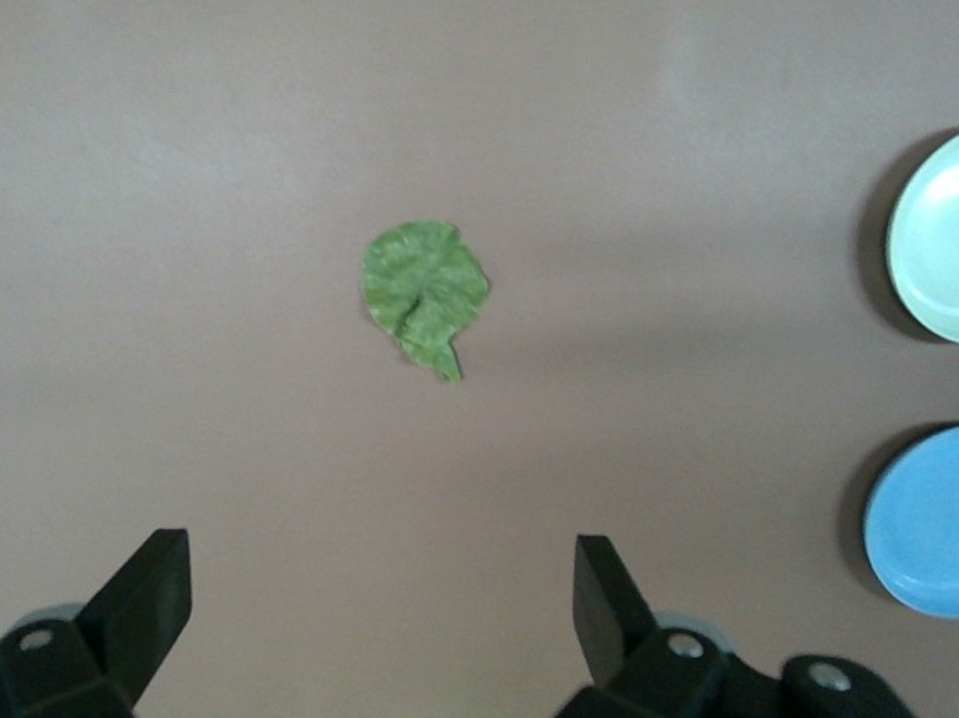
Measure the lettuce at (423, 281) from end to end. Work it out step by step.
Real size ≈ 12.0 cm
Edges: (401, 349), (443, 221)
Size in the image = √((443 - 401)² + (349 - 221)²) = 135 px
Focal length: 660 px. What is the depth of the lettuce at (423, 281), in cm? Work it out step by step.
Depth = focal length · real size / size in the image = 660 · 12.0 / 135 = 58.7 cm
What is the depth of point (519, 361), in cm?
60.2
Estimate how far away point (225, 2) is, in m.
0.548
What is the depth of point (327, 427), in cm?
60.9
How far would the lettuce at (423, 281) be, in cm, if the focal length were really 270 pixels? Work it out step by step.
Depth = focal length · real size / size in the image = 270 · 12.0 / 135 = 24.0 cm
